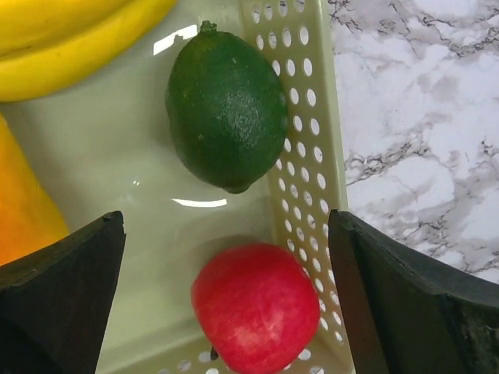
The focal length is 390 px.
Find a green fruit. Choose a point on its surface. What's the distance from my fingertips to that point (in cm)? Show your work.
Where the fingertips would meet: at (227, 222), depth ≈ 14.9 cm
Green fruit: at (225, 100), depth ≈ 18.3 cm
Ahead = object depth − fingertip depth = 18.3 − 14.9 = 3.4 cm
Right of the fingertips ≈ -0.2 cm
Down from the fingertips ≈ -5.2 cm
Distance = √(ahead² + right² + down²) = √(3.4² + (-0.2)² + (-5.2)²) = 6.2 cm
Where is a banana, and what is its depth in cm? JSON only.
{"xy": [32, 75], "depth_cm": 17.7}
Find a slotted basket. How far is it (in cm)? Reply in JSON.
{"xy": [94, 138], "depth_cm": 22.5}
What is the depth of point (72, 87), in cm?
21.4
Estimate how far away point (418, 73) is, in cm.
30.1
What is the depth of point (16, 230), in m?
0.178
